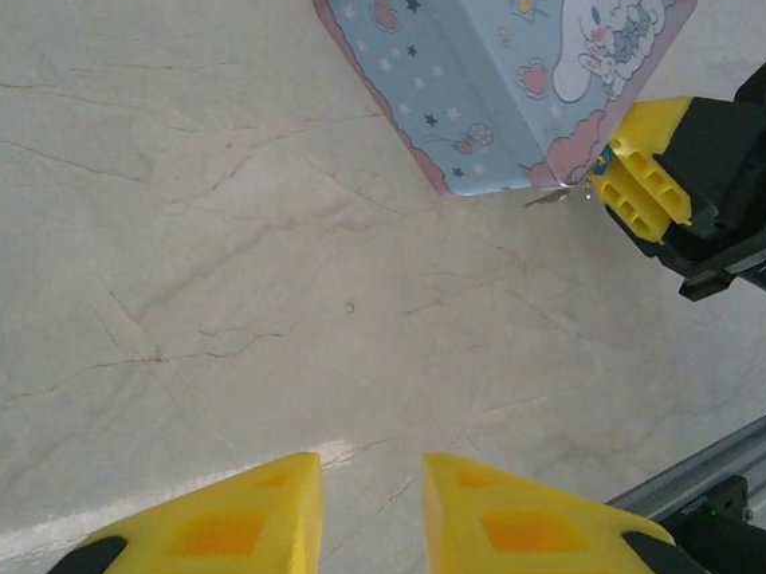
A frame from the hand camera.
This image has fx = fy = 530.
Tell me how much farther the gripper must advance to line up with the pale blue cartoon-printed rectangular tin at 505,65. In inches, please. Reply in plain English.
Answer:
In the pointing direction, the distance still to close between the jaws and the pale blue cartoon-printed rectangular tin at 505,65 is 5.8 in.
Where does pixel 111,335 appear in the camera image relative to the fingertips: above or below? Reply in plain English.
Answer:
Pixel 111,335 appears above the fingertips in the camera image.
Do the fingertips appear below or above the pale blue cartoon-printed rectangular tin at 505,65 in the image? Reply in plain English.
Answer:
In the image, the fingertips are below the pale blue cartoon-printed rectangular tin at 505,65.
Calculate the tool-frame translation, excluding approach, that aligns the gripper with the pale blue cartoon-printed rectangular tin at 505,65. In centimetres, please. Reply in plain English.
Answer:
To line the gripper up with the pale blue cartoon-printed rectangular tin at 505,65 in its own frame, it should move 5.2 cm right and 5.9 cm up.
